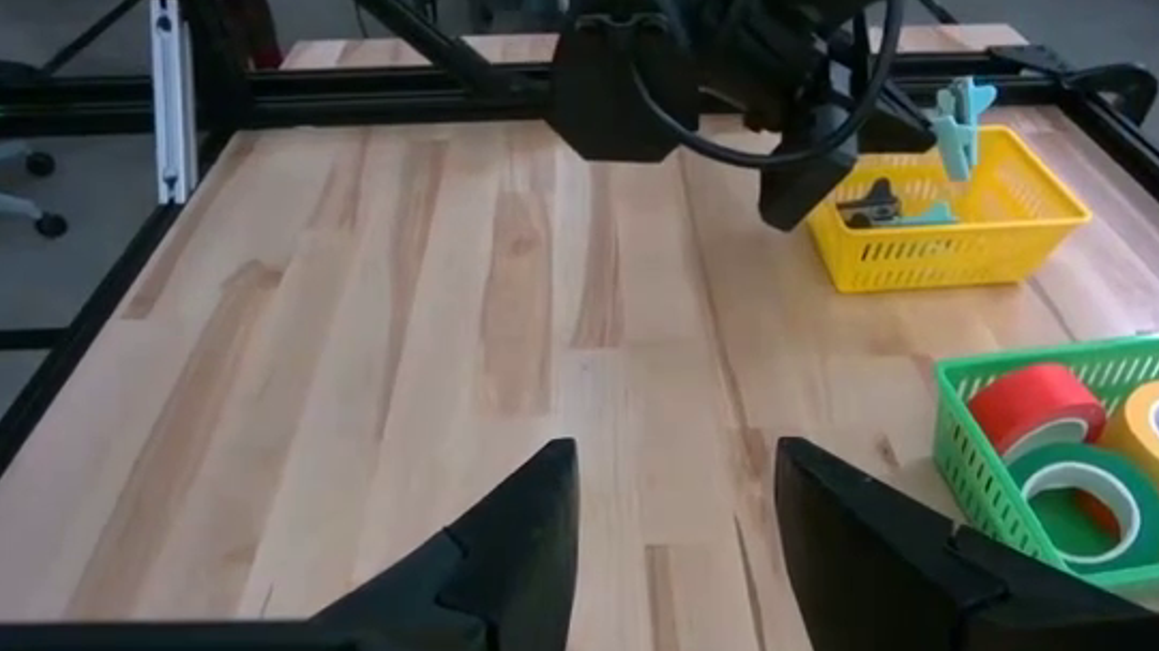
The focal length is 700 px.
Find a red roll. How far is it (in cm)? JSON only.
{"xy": [1037, 407], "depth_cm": 29.9}
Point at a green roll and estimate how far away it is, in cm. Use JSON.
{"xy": [1061, 467], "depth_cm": 29.9}
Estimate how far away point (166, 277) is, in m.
0.45
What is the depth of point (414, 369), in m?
0.40
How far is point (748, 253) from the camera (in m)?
0.47
